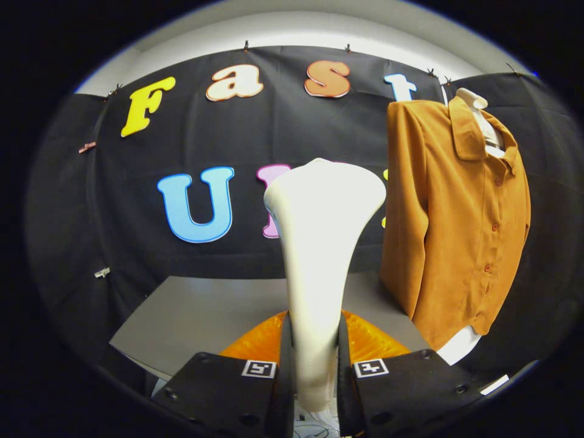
<question>The spot at (449, 351) — depth in inches?</question>
<answer>9.2 inches.</answer>
<question>The spot at (199, 280) — depth in inches?</question>
<answer>18.3 inches.</answer>
<question>The spot at (460, 239) — depth in inches?</question>
<answer>9.8 inches.</answer>
